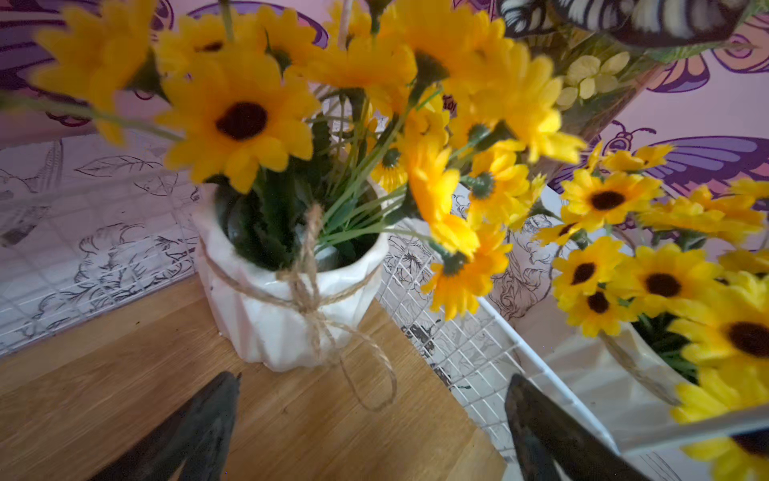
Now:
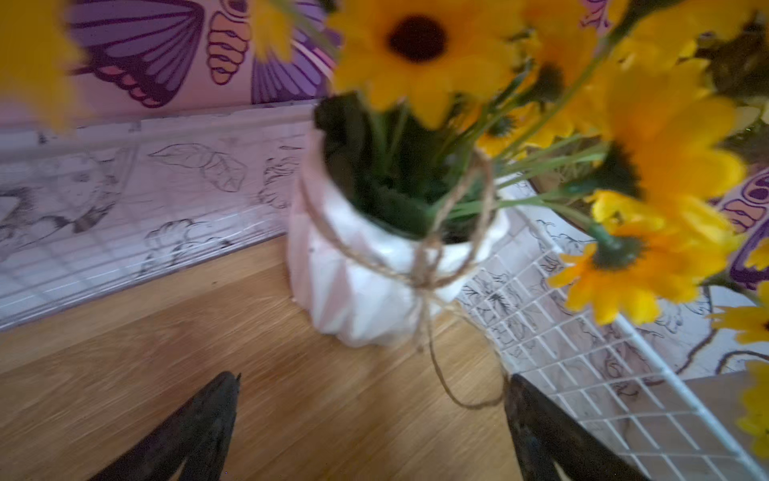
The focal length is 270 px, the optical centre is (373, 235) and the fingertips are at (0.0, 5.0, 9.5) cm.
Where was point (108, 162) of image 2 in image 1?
[32, 179]
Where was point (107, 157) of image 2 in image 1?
[31, 174]
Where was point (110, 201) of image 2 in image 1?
[37, 215]
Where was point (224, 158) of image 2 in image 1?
[153, 168]
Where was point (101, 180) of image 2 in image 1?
[26, 197]
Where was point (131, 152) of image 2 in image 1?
[56, 168]
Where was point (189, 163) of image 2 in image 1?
[117, 176]
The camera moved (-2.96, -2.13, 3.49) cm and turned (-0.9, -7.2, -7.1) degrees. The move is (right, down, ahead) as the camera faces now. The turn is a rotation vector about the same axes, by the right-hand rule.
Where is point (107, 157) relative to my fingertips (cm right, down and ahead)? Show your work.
Match in image 1: (31, 174)
Lens distortion: small, but non-square pixels can throw off triangulation
Depth ≈ 18.2 cm
Right of the camera ≈ -17.9 cm
Down from the camera ≈ -4.9 cm
Offset = (right, down, depth) - fingertips = (-17.9, -4.9, 18.2) - (0.0, 5.0, 9.5) = (-17.9, -9.9, 8.7) cm
Between the fingers? no
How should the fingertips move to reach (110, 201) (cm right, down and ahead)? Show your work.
Match in image 1: (37, 215)
Lens distortion: small
Without the rotation = (37, 215) rotated by (0.9, 7.2, 7.1) degrees = (116, 179)
Disparity in y = 179 - 201 = -22 px
Pixels from centre = 179 - 235 = -56 px
Depth = (focal length · move down - pixels from centre · move ahead) / disparity = (270 · (-2.13) - (-56) · 3.49) / (-22) = (-575.1 - (-195.44)) / (-22) = -379.66 / (-22) = 17.3 cm
Right of the camera = (x - centre x) · depth / focal length = (110 - 373) · 17.3 / 270 = -16.9 cm
Down from the camera = (y - centre y) · depth / focal length = (201 - 235) · 17.3 / 270 = -2.2 cm
Offset = (right, down, depth) - fingertips = (-16.9, -2.2, 17.3) - (0.0, 5.0, 9.5) = (-16.9, -7.2, 7.8) cm
Between the fingers? no
